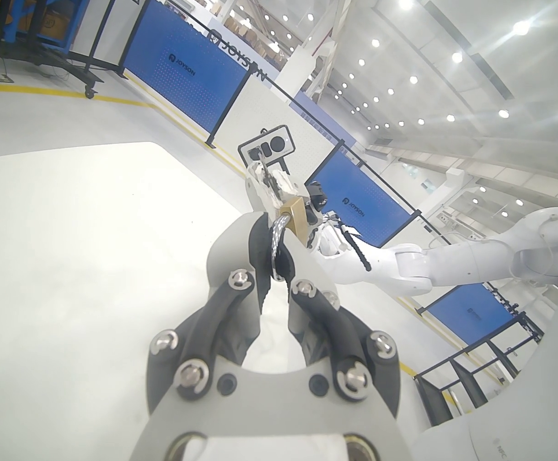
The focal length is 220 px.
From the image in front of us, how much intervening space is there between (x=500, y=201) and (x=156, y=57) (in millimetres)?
7088

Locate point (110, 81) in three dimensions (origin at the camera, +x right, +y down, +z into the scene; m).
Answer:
(-2.031, -1.793, 2.472)

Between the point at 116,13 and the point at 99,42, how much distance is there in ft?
1.200

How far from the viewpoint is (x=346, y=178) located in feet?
10.078

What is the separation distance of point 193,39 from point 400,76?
4.496 meters

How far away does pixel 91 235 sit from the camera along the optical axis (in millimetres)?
318

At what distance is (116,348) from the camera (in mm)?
241

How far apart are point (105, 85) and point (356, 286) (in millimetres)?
3865

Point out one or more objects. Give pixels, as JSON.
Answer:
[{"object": "key", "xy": [265, 172]}]

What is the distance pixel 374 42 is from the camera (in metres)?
4.438

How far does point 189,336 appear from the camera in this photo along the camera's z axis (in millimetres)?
71

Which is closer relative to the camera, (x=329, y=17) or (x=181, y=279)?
(x=181, y=279)

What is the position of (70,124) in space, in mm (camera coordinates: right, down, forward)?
(-1517, -770, 1473)

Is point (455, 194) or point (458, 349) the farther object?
point (455, 194)

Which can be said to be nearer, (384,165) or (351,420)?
(351,420)

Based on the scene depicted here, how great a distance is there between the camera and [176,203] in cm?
52.8

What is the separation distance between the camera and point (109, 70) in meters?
2.698

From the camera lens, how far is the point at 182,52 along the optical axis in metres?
2.630
